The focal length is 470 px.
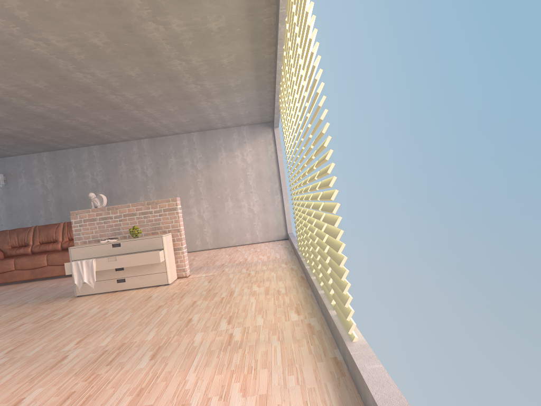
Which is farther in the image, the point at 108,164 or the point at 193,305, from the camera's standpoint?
the point at 108,164

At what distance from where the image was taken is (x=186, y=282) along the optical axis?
225 inches

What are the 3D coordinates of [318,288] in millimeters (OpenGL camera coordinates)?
(371, -658, -3593)

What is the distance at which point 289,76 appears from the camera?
3.89 m

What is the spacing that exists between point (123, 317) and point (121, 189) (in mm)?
6040

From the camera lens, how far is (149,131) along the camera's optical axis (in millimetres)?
8949

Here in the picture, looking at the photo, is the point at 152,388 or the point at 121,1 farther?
the point at 121,1

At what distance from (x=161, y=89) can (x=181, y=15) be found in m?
2.31

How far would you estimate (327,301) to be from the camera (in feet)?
10.3

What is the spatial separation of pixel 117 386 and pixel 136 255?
3120 millimetres

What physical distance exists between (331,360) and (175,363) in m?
0.91

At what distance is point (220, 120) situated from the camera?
348 inches

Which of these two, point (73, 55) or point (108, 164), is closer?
point (73, 55)

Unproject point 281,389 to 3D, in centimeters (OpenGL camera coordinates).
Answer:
(5, -85, -213)

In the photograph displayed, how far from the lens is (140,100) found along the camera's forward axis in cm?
652

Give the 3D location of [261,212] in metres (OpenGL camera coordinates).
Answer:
(-0.19, -0.19, -9.78)

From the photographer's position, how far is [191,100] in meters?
6.88

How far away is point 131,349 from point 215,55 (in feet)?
10.5

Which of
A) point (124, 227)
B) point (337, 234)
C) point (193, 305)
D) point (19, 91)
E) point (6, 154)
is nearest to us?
point (337, 234)

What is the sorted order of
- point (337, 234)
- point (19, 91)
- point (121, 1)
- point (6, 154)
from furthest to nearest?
point (6, 154) → point (19, 91) → point (121, 1) → point (337, 234)

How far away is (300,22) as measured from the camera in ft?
8.34

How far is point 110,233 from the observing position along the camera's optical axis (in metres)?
6.12

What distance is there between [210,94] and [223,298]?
11.0 ft
